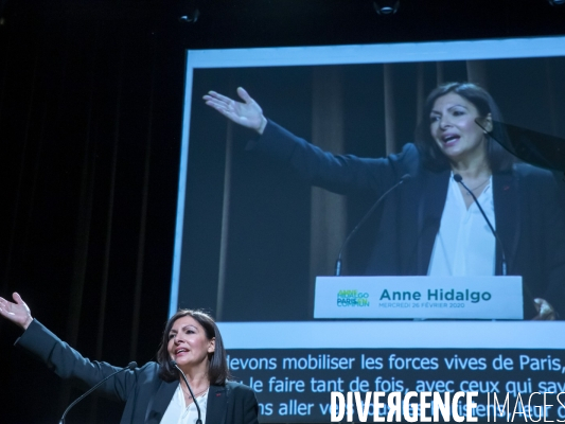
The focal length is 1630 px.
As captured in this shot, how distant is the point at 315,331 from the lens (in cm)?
803

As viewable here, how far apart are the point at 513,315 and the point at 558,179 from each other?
0.90m

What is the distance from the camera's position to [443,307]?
787cm

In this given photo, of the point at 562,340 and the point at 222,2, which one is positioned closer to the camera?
the point at 562,340

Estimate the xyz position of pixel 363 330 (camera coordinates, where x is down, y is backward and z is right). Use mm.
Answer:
(576, -7944, 393)

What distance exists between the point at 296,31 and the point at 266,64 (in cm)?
53

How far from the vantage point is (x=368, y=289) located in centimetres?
808

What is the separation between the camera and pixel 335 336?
797 cm

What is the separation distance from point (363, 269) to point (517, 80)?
1413mm

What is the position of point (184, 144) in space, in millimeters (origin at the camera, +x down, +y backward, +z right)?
(-374, -9064, -542)

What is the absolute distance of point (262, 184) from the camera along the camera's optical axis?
28.9 ft

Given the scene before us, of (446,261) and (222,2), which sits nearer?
(446,261)

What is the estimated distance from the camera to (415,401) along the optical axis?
7.60 meters

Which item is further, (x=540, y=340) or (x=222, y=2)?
(x=222, y=2)

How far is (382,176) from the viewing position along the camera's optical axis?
8.61m

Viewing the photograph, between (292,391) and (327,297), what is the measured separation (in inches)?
23.5

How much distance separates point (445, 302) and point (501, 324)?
306 millimetres

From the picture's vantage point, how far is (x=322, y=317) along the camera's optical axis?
26.5 feet

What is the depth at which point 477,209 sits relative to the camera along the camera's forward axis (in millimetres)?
8254

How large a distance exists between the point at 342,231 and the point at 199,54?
1.61 meters

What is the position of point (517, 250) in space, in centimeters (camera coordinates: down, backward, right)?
(19, -802, 116)
